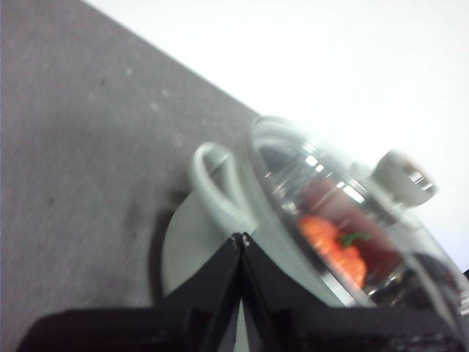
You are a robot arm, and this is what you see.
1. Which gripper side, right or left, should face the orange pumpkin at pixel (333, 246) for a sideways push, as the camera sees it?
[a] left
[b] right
[b]
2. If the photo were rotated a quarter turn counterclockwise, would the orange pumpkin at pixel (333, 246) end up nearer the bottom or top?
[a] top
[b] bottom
[a]
